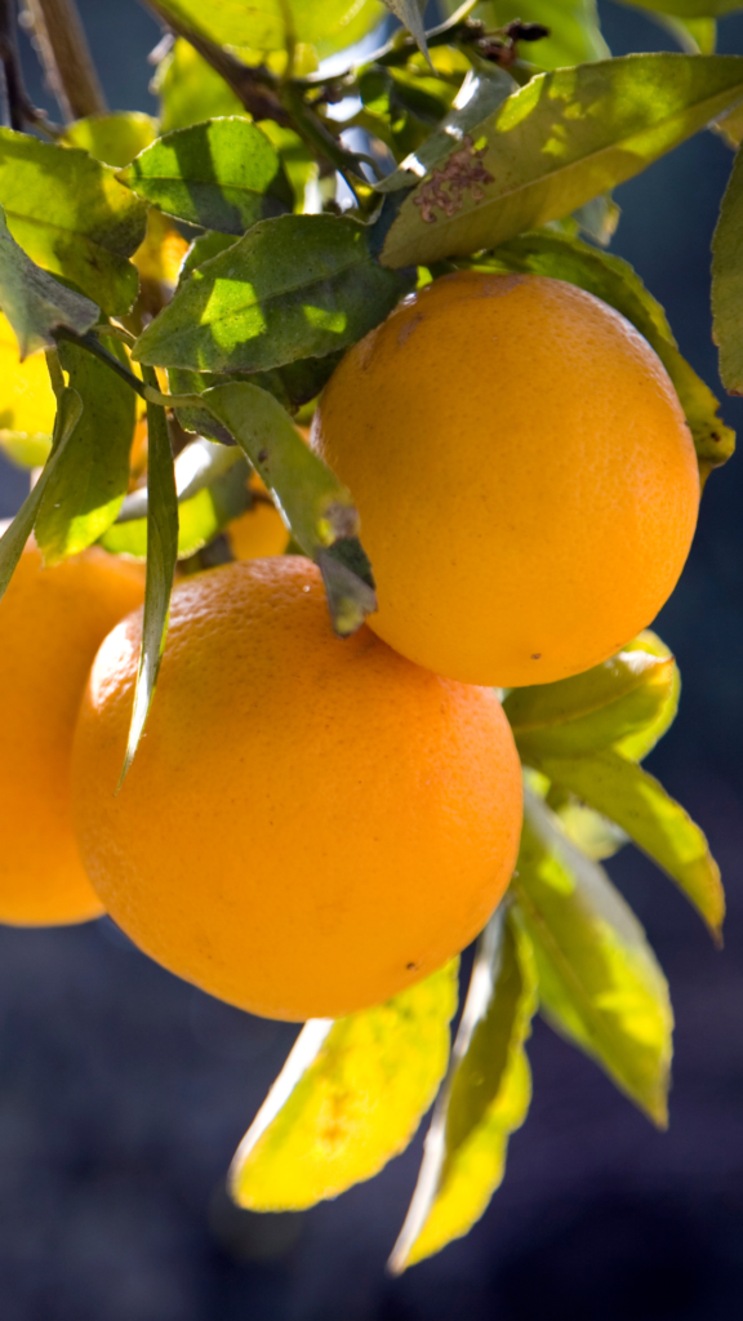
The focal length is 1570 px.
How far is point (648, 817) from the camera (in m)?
0.306
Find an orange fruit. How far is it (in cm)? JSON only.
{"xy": [290, 799], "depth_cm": 24.6}
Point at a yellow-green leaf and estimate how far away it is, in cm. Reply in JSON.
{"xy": [475, 1097], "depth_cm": 30.9}
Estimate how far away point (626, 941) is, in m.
0.331
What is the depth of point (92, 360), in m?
0.241
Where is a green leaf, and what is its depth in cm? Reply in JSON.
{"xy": [156, 565], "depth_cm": 22.7}
